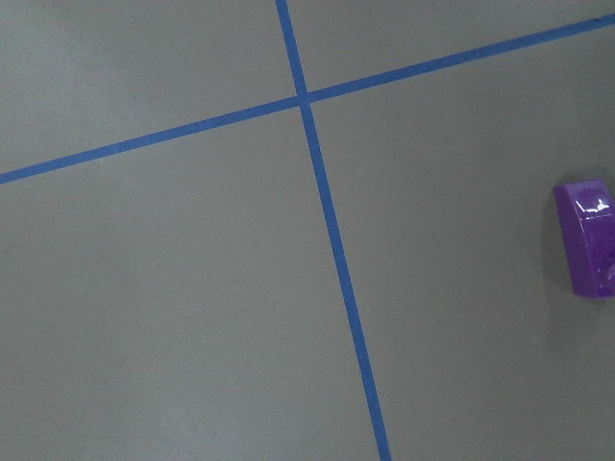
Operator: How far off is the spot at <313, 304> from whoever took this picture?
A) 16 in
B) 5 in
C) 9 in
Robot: A)
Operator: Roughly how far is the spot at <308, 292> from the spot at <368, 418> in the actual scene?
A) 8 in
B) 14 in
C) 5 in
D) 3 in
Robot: C)
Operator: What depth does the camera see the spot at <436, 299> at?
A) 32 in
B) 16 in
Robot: B)
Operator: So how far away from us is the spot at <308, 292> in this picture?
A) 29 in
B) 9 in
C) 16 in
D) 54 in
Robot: C)
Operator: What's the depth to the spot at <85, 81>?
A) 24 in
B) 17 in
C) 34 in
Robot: B)
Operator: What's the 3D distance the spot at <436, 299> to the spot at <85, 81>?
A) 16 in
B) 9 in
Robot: A)
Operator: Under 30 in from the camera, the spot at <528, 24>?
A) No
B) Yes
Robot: B)
